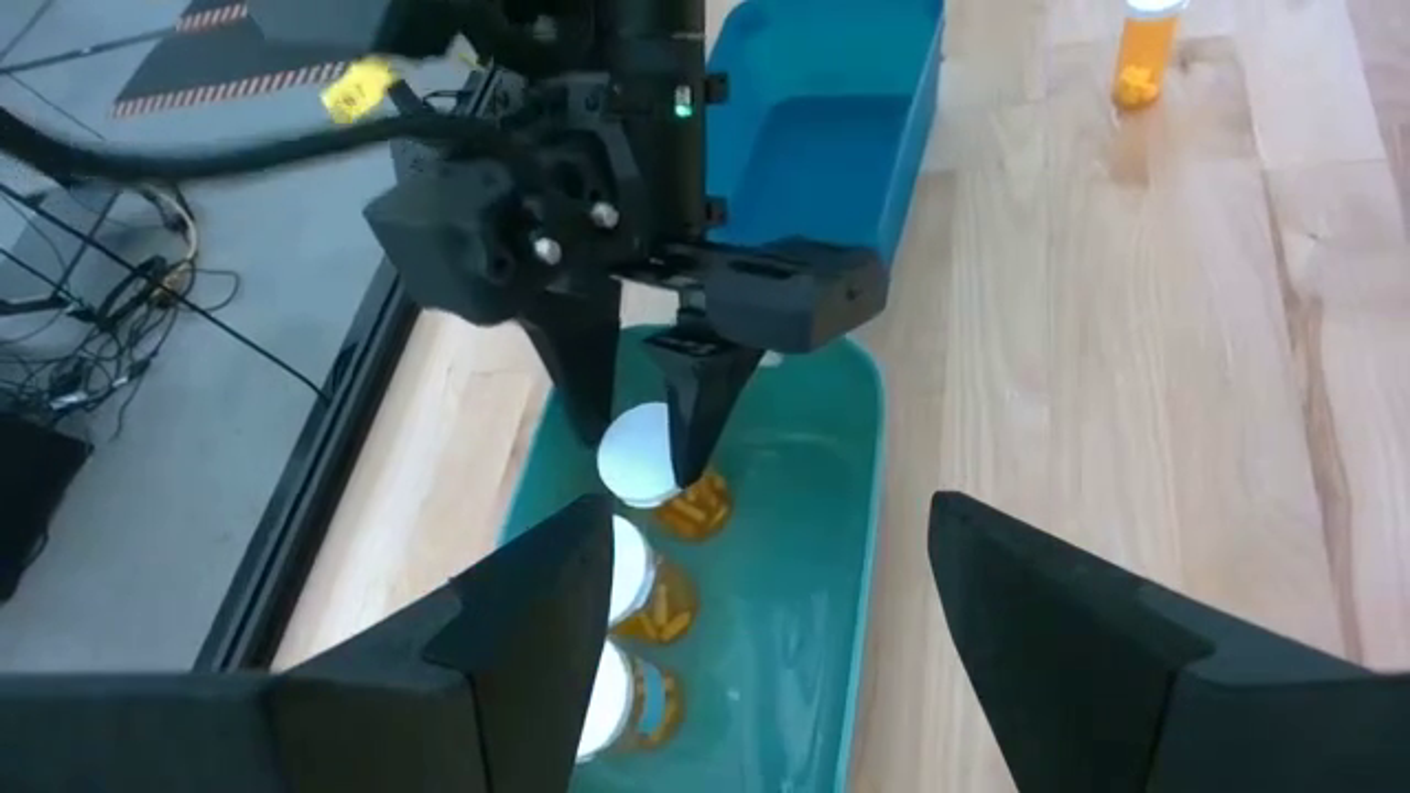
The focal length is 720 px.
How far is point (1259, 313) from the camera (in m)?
0.309
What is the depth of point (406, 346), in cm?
47.9
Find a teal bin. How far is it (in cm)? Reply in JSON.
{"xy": [765, 659], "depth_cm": 30.8}
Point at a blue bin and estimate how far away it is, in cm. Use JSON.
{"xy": [829, 62], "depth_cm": 43.7}
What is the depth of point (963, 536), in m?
0.094
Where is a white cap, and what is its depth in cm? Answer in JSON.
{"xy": [633, 470], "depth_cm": 29.4}
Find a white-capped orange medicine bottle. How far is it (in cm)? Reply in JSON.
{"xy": [1133, 58], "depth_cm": 35.8}
